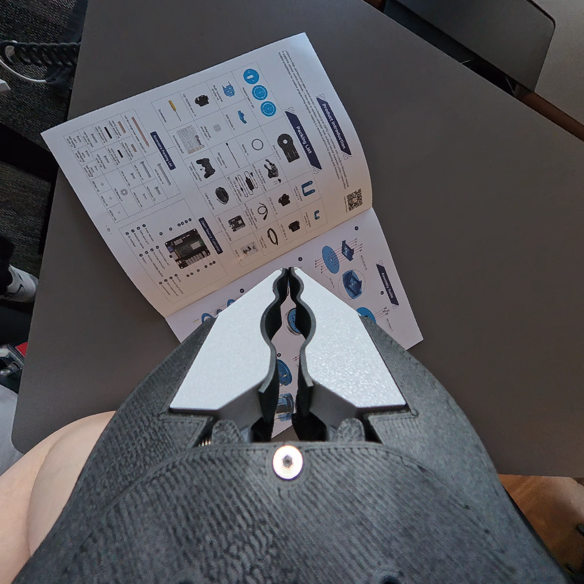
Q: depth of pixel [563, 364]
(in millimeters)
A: 453
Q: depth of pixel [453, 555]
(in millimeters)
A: 39
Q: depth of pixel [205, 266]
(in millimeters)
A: 266
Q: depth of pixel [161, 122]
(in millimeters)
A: 242
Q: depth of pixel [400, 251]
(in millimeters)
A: 337
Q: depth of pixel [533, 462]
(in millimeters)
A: 474
